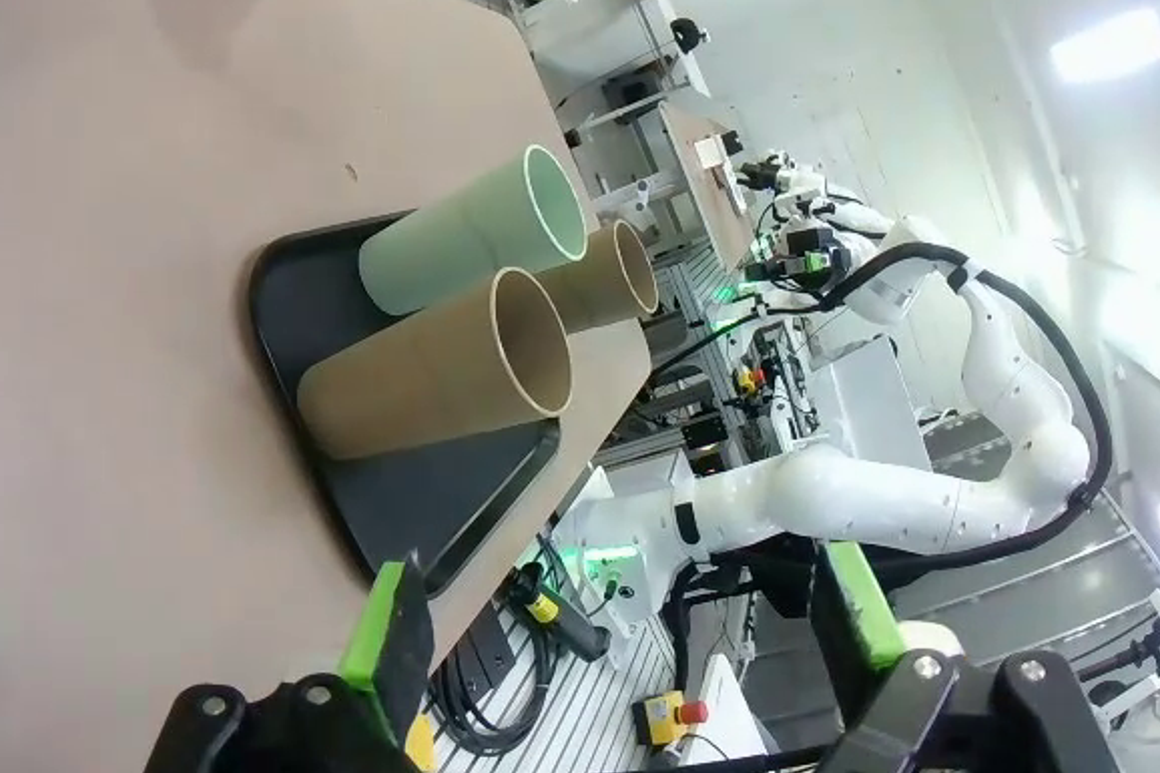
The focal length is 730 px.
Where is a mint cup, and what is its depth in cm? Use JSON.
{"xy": [514, 217], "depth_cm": 46.5}
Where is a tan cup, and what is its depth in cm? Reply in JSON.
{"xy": [474, 364], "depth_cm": 36.5}
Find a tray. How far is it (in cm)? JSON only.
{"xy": [434, 498], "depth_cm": 52.0}
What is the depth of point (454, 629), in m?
0.487
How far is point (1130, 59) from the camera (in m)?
2.177
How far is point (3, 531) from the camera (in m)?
0.227
